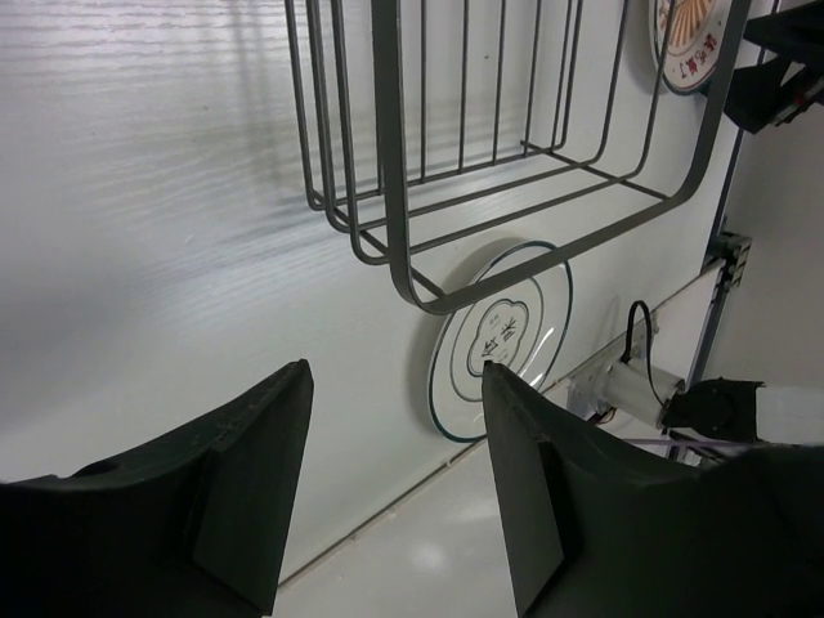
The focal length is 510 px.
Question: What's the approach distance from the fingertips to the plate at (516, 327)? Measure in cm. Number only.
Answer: 19.0

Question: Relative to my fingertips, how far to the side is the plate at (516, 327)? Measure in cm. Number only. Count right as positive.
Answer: 9.6

